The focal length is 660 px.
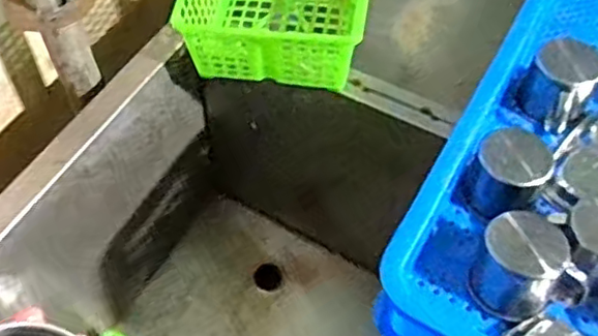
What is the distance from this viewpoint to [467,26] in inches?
50.46

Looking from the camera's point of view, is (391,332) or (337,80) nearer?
(391,332)

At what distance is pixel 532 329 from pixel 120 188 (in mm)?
490

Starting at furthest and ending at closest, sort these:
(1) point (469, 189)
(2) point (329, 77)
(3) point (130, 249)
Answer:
1. (3) point (130, 249)
2. (2) point (329, 77)
3. (1) point (469, 189)

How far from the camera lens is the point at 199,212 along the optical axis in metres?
1.098

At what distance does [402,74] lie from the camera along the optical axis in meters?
1.313

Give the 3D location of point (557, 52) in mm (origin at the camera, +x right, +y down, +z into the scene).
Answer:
(265, -122, 712)

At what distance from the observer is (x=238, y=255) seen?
1059 mm

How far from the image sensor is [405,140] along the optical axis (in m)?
0.784

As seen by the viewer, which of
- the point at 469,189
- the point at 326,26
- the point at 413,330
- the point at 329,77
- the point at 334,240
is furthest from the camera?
the point at 334,240

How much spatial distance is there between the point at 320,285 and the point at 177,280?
0.226 m

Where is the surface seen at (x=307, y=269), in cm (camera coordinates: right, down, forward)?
(1.1, 16.0, 106.9)

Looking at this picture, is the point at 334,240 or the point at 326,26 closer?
the point at 326,26

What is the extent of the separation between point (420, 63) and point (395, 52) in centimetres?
6.1

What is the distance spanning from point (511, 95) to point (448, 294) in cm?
25.5

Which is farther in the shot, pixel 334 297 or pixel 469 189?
pixel 334 297

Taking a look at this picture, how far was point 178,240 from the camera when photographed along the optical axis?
1076 mm

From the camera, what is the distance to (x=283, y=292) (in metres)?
1.051

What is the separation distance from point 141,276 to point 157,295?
0.130ft

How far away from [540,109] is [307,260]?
467 millimetres

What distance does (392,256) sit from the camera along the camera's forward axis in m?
0.571

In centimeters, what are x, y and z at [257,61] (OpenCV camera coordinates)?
(-4.9, -12.2, 74.6)

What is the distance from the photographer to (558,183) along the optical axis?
68.8 centimetres
